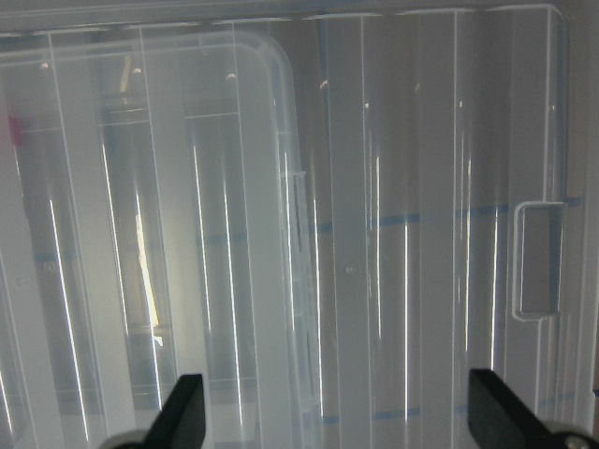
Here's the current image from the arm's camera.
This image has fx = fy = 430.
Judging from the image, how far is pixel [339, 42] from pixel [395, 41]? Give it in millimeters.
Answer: 60 millimeters
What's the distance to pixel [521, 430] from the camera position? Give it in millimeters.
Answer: 111 millimeters
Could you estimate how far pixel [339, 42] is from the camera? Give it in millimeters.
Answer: 461 millimeters
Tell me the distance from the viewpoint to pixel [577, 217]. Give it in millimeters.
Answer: 490 millimeters
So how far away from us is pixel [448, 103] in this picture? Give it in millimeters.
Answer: 471 millimeters
